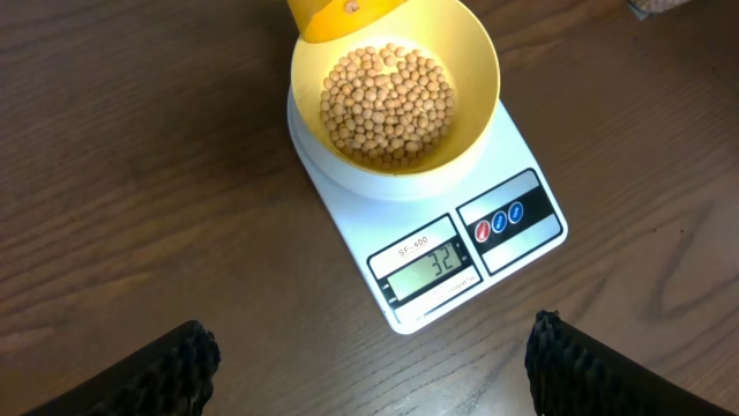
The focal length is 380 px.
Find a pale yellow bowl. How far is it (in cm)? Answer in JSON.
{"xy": [434, 27], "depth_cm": 23.8}
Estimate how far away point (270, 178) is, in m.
0.280
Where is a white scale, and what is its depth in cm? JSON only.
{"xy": [437, 246], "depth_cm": 26.4}
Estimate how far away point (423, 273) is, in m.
0.262
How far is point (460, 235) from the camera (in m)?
0.266
